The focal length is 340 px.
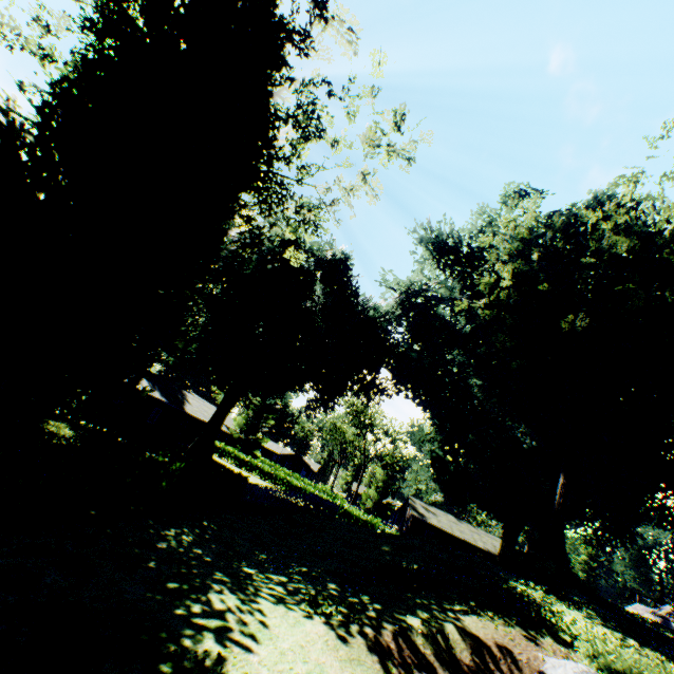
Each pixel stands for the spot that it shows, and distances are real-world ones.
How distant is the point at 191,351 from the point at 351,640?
3039 centimetres

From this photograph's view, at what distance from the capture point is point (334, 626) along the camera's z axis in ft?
25.1

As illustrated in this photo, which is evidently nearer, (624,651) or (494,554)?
(624,651)

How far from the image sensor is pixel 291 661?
578 cm

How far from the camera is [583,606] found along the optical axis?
1398 centimetres

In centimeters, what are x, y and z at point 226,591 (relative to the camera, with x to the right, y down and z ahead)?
(-258, 595, 791)

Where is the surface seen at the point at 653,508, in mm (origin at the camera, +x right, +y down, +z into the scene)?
(28014, 15199, 29911)

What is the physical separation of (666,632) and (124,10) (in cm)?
3230

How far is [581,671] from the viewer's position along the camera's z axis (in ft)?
29.0

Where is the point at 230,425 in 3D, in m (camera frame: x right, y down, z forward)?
(-20.47, 17.04, 65.25)

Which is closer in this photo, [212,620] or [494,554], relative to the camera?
[212,620]

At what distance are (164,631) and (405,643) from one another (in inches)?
226

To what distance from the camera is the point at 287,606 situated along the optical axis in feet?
26.3

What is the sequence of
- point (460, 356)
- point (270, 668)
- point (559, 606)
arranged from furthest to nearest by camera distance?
point (460, 356) → point (559, 606) → point (270, 668)

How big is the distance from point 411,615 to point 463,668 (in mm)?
1641

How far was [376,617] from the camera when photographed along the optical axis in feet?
29.1

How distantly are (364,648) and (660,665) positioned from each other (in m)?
9.06

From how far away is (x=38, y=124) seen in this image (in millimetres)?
12129

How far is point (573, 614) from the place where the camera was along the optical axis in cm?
1289

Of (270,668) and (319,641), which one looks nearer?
(270,668)

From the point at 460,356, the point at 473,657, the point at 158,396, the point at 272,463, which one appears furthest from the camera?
the point at 272,463

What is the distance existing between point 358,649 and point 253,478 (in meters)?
39.3

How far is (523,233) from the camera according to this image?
2415 cm
